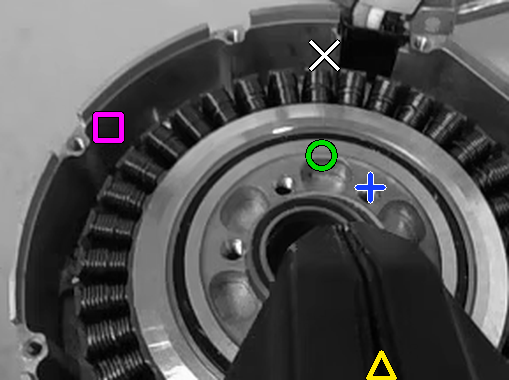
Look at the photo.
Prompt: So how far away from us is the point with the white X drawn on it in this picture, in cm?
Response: 13.1

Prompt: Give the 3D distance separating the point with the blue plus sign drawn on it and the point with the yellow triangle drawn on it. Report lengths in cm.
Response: 5.3

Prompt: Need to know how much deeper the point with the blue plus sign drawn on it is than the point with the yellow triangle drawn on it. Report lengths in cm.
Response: 5.0

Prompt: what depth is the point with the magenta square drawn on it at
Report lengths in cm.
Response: 12.0

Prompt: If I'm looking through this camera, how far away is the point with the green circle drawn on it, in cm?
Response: 11.9

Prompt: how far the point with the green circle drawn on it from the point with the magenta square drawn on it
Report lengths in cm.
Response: 3.7

